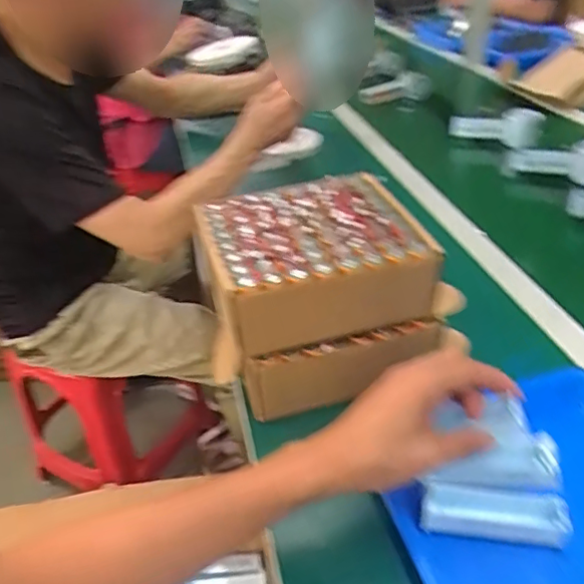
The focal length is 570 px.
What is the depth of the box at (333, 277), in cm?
57.4
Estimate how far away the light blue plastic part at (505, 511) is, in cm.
43.3
